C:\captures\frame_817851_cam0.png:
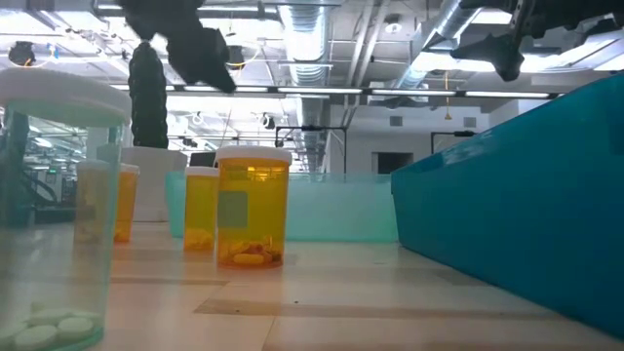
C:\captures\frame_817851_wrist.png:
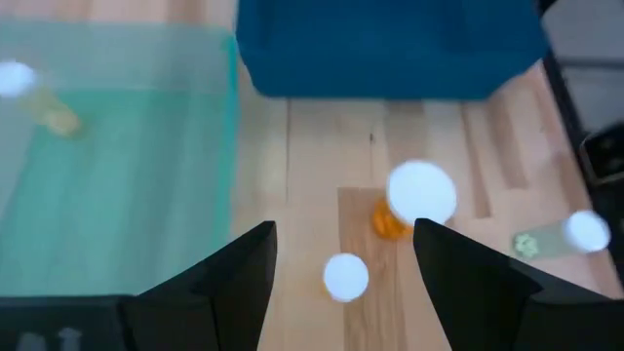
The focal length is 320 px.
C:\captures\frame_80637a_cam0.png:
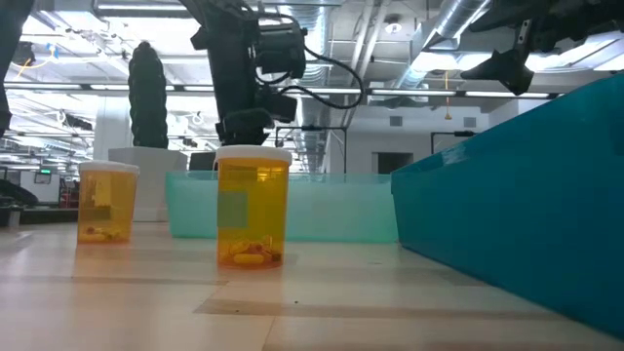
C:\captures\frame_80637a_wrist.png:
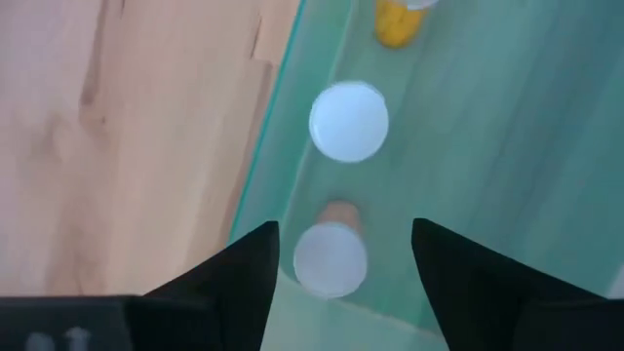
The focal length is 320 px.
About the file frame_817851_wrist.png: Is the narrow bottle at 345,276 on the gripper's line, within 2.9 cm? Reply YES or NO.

NO

